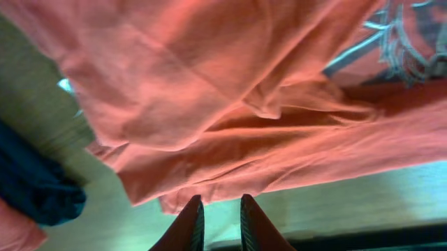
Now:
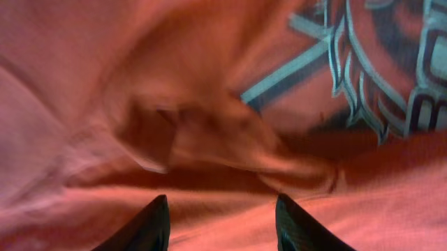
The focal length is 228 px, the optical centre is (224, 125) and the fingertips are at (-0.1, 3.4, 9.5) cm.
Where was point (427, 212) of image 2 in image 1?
[429, 124]
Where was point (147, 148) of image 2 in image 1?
[265, 106]
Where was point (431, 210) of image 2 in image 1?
[432, 123]
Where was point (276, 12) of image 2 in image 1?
[361, 17]
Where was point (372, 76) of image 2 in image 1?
[409, 49]
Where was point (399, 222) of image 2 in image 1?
[410, 131]
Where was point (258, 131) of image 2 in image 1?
[332, 89]
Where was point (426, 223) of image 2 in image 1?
[427, 130]
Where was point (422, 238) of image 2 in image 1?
[424, 138]
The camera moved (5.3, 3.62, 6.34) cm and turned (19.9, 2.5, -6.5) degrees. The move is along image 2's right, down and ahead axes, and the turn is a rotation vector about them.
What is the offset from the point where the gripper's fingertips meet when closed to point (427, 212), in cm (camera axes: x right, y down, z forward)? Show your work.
Match in image 1: (429, 124)
Lens distortion: small
Without the rotation = (429, 124) rotated by (-19.9, -2.5, 6.5) degrees = (421, 229)
Disparity in y = 229 − 212 = 17 px
Pixels from centre = 229 − 125 = 104 px
Depth = (focal length × move down − pixels from centre × move ahead) / disparity = (228 × 3.62 − 104 × 6.34) / 17 = (825.36 − 659.36) / 17 = 166 / 17 = 9.8 cm
Right of the camera = (x − centre x) × depth / focal length = (427 − 224) × 9.8 / 228 = 8.7 cm
Down from the camera = (y − centre y) × depth / focal length = (212 − 125) × 9.8 / 228 = 3.7 cm
Offset = (right, down, depth) − fingertips = (8.7, 3.7, 9.8) − (-0.1, 3.4, 9.5) = (8.8, 0.3, 0.3) cm
Between the fingers? no
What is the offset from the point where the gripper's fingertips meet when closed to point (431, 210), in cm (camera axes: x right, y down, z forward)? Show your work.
Match in image 1: (432, 123)
Lens distortion: small
Without the rotation = (432, 123) rotated by (-19.9, -2.5, 6.5) degrees = (424, 228)
Disparity in y = 228 − 210 = 18 px
Pixels from centre = 228 − 125 = 103 px
Depth = (focal length × move down − pixels from centre × move ahead) / disparity = (228 × 3.62 − 103 × 6.34) / 18 = (825.36 − 653.02) / 18 = 172.34 / 18 = 9.6 cm
Right of the camera = (x − centre x) × depth / focal length = (431 − 224) × 9.6 / 228 = 8.7 cm
Down from the camera = (y − centre y) × depth / focal length = (210 − 125) × 9.6 / 228 = 3.6 cm
Offset = (right, down, depth) − fingertips = (8.7, 3.6, 9.6) − (-0.1, 3.4, 9.5) = (8.8, 0.2, 0.1) cm
Between the fingers? no
